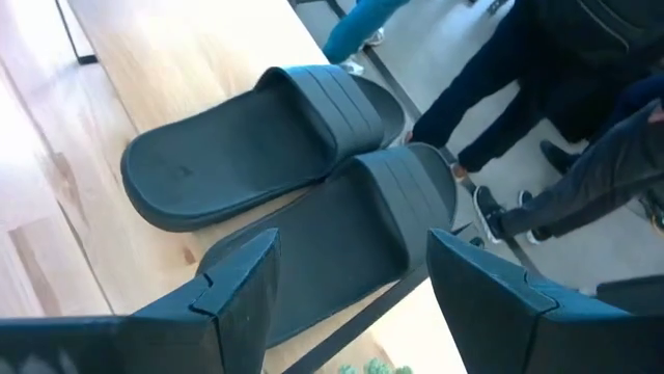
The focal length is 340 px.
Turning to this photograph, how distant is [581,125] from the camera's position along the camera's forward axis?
6.885ft

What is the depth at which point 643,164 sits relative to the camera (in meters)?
1.115

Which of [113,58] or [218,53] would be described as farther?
[218,53]

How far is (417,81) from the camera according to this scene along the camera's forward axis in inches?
78.53

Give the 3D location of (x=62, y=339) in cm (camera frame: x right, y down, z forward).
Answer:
(-2.7, 1.6, 3.4)

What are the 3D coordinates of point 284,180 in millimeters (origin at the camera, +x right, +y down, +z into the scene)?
(-34, -3, 250)

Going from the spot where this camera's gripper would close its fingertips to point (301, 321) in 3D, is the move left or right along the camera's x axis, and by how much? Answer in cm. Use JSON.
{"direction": "left", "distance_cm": 2.8}

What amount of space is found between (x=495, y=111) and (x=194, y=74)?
2031 millimetres

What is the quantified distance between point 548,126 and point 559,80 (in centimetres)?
139.7

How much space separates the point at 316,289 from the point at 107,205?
0.873ft

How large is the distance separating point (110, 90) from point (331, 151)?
12.52 inches

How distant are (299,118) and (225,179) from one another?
79 mm

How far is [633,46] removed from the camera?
723 millimetres

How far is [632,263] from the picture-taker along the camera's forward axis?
1.989 metres

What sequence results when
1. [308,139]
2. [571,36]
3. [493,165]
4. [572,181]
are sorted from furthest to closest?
[493,165], [572,181], [571,36], [308,139]

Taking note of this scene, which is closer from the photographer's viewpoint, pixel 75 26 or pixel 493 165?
pixel 75 26

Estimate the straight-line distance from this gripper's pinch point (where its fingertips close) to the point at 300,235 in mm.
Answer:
129

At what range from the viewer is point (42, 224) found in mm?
324

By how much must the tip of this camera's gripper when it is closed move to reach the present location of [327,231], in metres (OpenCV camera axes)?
(-0.013, 0.015, 0.132)

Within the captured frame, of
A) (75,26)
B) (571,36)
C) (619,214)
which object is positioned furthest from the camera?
(619,214)

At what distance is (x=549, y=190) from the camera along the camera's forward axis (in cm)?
140.9

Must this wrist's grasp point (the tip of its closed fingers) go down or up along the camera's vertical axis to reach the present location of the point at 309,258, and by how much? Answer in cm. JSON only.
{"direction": "down", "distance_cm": 3.1}

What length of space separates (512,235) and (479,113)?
72.6 cm

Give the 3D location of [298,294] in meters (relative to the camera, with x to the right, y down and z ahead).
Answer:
(-0.021, 0.070, 0.215)

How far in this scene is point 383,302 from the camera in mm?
228

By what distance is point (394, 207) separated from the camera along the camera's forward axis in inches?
9.06

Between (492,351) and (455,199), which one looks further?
(455,199)
